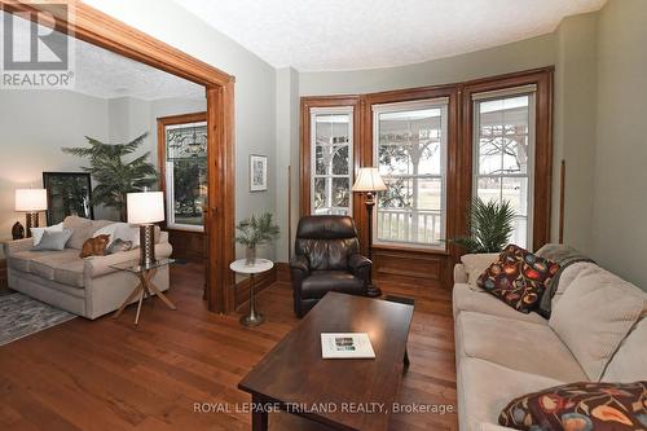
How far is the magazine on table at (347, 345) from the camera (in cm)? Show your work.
Endpoints: (320, 345), (372, 345)
Real span ≈ 28.5 cm
Span in pixels = 372 − 320 = 52 px
Focal length ≈ 310 px
Depth = focal length × real span ÷ span in pixels = 310 × 28.5 ÷ 52 = 169.9 cm
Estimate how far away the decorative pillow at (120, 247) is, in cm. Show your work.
Endpoints: (106, 249), (132, 244)
Real span ≈ 30.1 cm
Span in pixels = √((132 − 106)² + (249 − 244)²) = 26 px
Depth = focal length × real span ÷ span in pixels = 310 × 30.1 ÷ 26 = 358.9 cm
